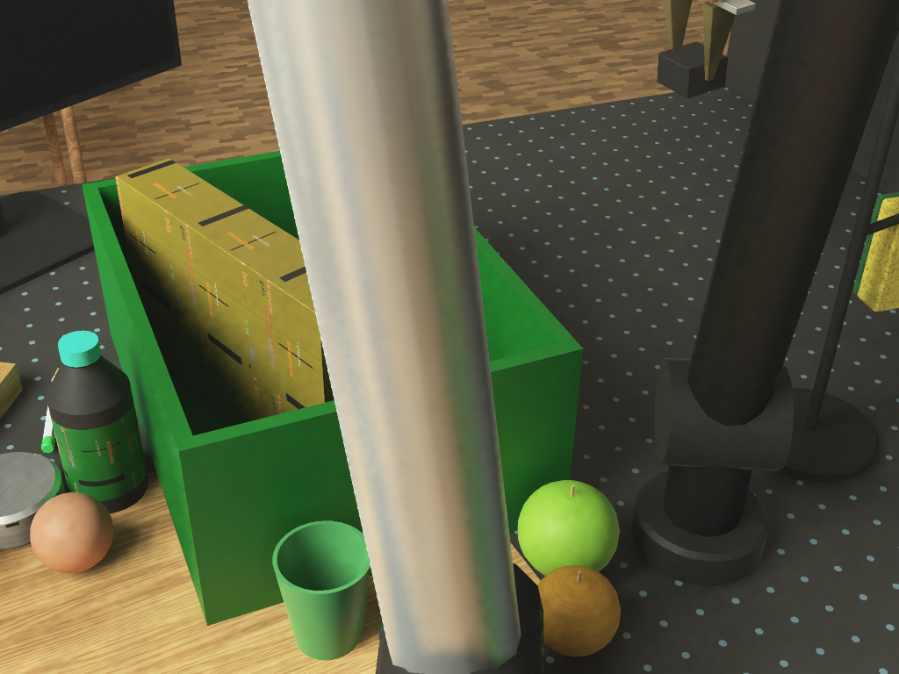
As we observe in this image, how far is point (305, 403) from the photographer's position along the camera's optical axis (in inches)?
35.19

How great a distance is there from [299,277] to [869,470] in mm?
522

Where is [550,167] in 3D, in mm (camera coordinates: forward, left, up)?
(1456, -130, 218)

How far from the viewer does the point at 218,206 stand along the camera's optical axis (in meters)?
0.95

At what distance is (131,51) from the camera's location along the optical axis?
51.37 inches

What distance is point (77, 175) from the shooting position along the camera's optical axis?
257.8 cm

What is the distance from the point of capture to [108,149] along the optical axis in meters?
3.28

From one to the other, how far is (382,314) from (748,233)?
11.15 inches

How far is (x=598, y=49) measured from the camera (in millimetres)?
3969

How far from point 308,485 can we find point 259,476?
0.04 m

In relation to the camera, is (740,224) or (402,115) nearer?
(402,115)

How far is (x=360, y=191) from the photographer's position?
1.503 feet

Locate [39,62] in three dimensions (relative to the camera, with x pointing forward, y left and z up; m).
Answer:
(1.218, 0.439, 0.294)

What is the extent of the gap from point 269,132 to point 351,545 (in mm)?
2724

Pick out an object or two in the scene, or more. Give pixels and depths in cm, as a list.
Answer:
- cup [323,569]: 83.1 cm
- ball [71,533]: 84.2 cm

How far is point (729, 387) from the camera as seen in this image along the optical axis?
77.3 centimetres

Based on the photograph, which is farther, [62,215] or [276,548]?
[62,215]

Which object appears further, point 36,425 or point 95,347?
point 36,425
